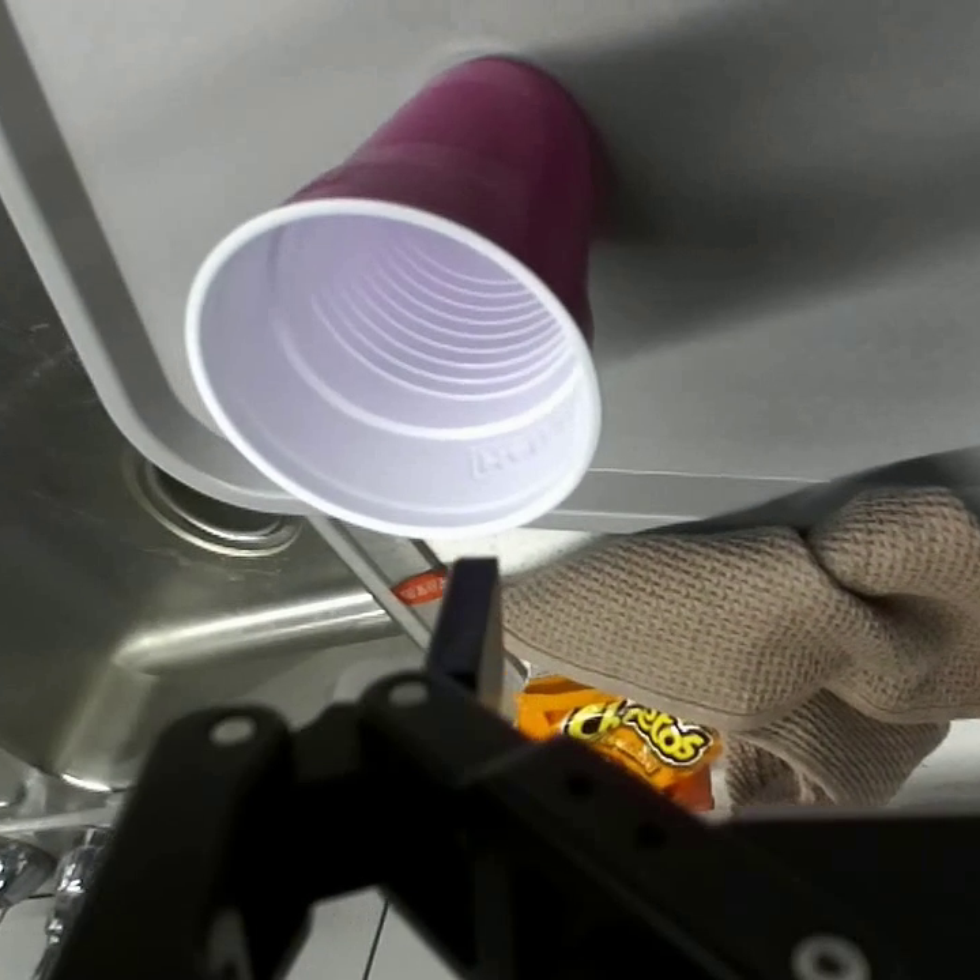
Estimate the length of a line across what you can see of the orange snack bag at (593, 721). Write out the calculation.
Actual size ≈ 9.4 cm
Edge pixels: (523, 690), (709, 773)
Size in the image = sqrt((709 - 523)^2 + (773 - 690)^2) = 204 px
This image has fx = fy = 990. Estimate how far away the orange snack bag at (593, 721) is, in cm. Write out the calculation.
Distance = focal length * actual size / size in the image = 990 * 9.4 / 204 = 45.6 cm
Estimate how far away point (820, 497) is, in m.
0.379
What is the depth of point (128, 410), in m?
0.384
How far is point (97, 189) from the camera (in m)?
0.335
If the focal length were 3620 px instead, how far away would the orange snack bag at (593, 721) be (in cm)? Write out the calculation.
Distance = focal length * actual size / size in the image = 3620 * 9.4 / 204 = 166.8 cm
